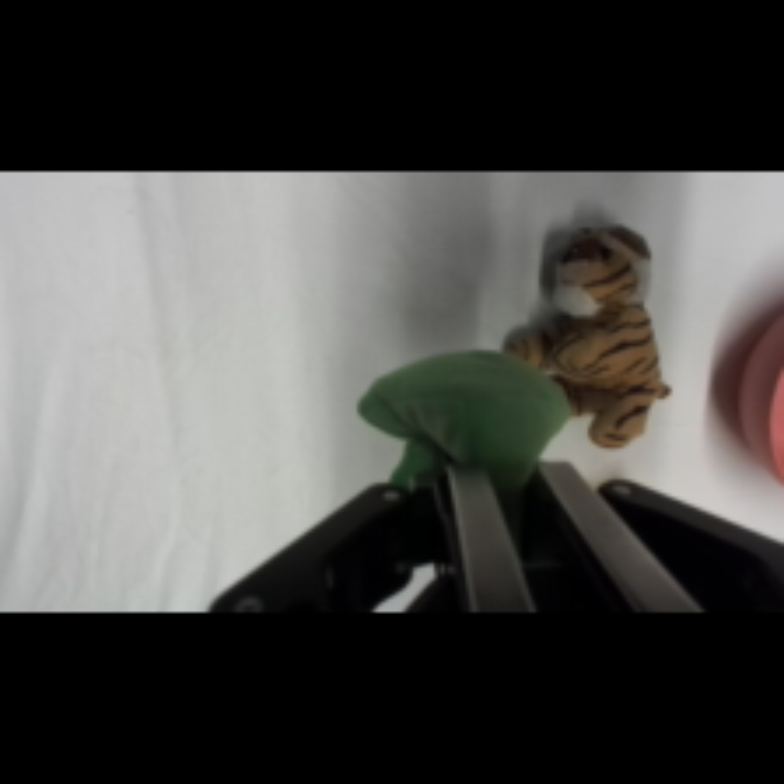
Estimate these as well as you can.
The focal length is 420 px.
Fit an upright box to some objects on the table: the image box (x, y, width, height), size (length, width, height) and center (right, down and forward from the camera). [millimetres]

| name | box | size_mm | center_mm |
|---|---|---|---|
| tiger plush toy | [508, 228, 164, 220] | [126, 79, 72] | [123, -36, 277] |

